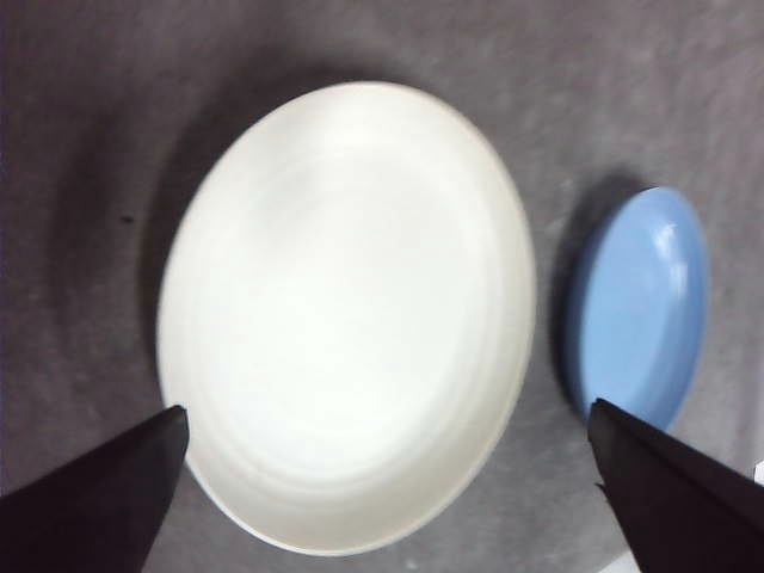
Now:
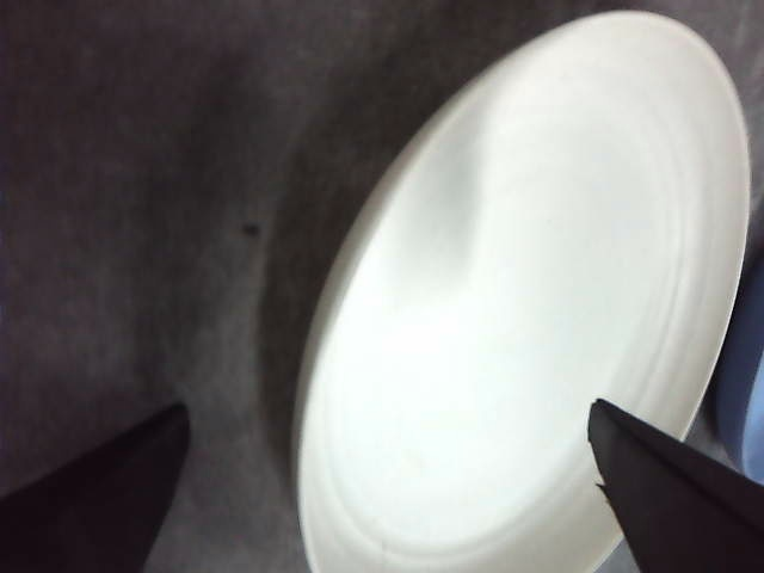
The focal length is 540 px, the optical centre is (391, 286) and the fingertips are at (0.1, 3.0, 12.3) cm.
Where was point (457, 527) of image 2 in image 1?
[325, 463]
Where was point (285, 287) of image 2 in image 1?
[155, 260]
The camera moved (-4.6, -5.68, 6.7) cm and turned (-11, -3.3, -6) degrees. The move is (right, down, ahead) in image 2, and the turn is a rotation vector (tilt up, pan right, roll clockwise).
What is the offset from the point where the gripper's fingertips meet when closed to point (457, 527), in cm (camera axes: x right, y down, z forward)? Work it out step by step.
Match in image 1: (325, 463)
Lens distortion: small
Corrected for the turn = (325, 463) rotated by (11, 3.3, 6) degrees = (346, 347)
Shift in y = 347 - 527 = -180 px
Pixels from centre = 347 - 286 = 61 px
Depth = (focal length * move down - pixels from centre * move ahead) / shift = (540 * (-5.68) - 61 * 6.7) / (-180) = (-3067.2 - 408.7) / (-180) = -3475.9 / (-180) = 19.3 cm
Right of the camera = (x - centre x) * depth / focal length = (457 - 391) * 19.3 / 540 = 2.4 cm
Down from the camera = (y - centre y) * depth / focal length = (527 - 286) * 19.3 / 540 = 8.6 cm
Offset = (right, down, depth) - fingertips = (2.4, 8.6, 19.3) - (0.1, 3.0, 12.3) = (2.3, 5.6, 7.0) cm
If I closed now, would that point be between the fingertips? no
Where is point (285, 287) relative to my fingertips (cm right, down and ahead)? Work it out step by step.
Match in image 1: (155, 260)
Lens distortion: small
Corrected for the turn = (155, 260) rotated by (11, 3.3, 6) degrees = (194, 132)
Shift in y = 132 - 287 = -155 px
Pixels from centre = 132 - 286 = -154 px
Depth = (focal length * move down - pixels from centre * move ahead) / shift = (540 * (-5.68) - (-154) * 6.7) / (-155) = (-3067.2 - (-1031.8)) / (-155) = -2035.4 / (-155) = 13.1 cm
Right of the camera = (x - centre x) * depth / focal length = (285 - 391) * 13.1 / 540 = -2.6 cm
Down from the camera = (y - centre y) * depth / focal length = (287 - 286) * 13.1 / 540 = 0.0 cm
Offset = (right, down, depth) - fingertips = (-2.6, 0.0, 13.1) - (0.1, 3.0, 12.3) = (-2.7, -3.0, 0.8) cm
If I closed now, would that point be between the fingertips? no
